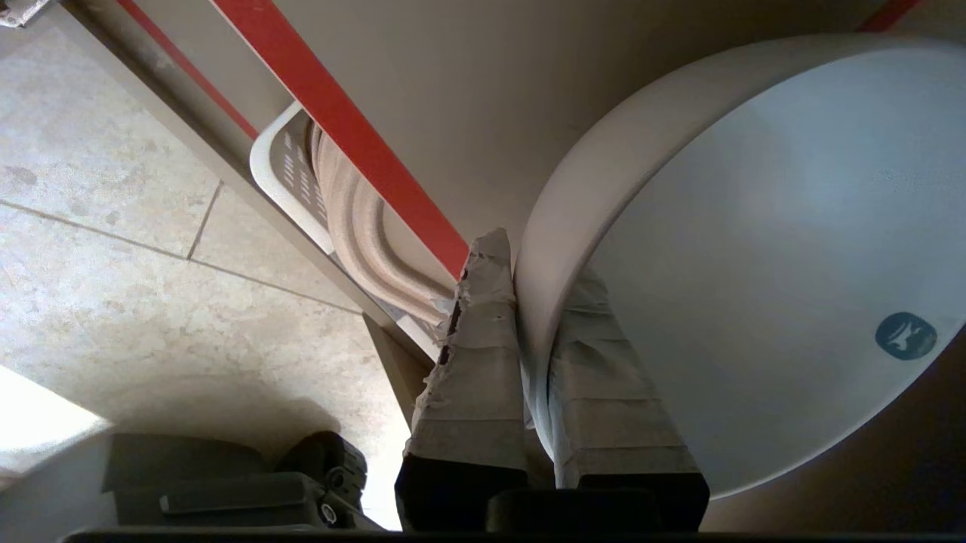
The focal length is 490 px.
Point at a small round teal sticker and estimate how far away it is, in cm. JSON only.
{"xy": [907, 334], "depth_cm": 15.1}
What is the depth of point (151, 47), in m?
0.425
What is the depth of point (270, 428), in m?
0.702
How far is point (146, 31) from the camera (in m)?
0.420
